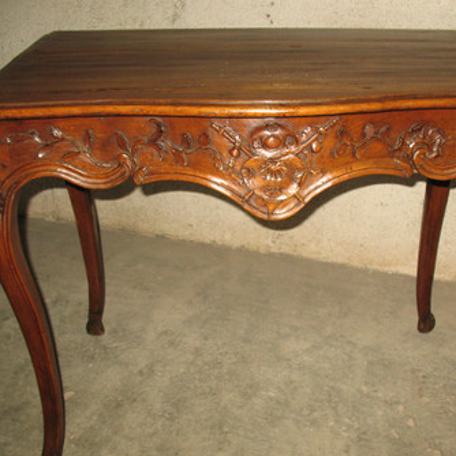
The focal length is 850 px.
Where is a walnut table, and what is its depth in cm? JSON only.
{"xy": [266, 150], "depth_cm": 121.0}
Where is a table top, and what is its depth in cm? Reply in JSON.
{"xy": [261, 73], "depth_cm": 130.8}
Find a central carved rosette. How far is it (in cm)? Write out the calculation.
Location: (273, 159)
Endpoints: (227, 165), (320, 149)
Apparent size = sqrt((320 - 227)^2 + (165 - 149)^2) = 94 px
Physical size: about 13.5 cm
Depth = focal length * physical size / apparent size = 850 * 13.5 / 94 = 122.1 cm
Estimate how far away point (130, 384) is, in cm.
166.8
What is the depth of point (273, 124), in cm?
119.2
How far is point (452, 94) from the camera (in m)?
1.183
